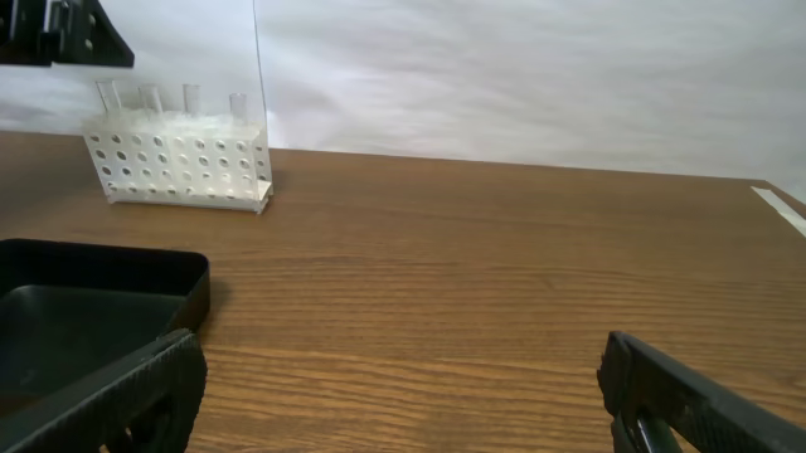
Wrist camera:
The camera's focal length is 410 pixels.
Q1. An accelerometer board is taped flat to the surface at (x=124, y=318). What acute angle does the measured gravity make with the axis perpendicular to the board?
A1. around 1°

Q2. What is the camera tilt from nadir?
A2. around 57°

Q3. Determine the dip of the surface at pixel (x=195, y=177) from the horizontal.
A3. around 89°

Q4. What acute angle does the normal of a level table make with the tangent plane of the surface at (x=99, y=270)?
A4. around 8°

